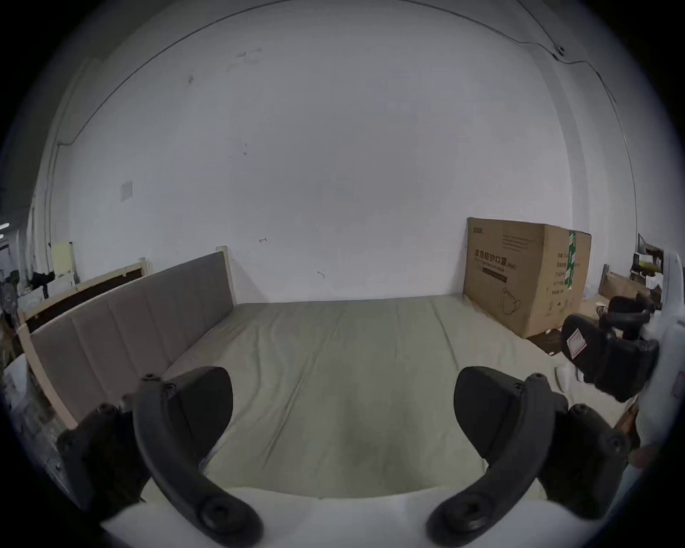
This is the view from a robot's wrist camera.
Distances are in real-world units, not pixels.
Input: What is the Euclidean distance between the point at column 255, row 311 and the point at column 415, row 197?
Output: 111.5 cm
Input: How far apart are the point at column 340, row 195 and the point at column 290, row 170 in real space, point to point?
Output: 31.6 cm
Input: Is the point at column 396, row 104 nearer than 200 cm to the camera or not?
Output: Yes
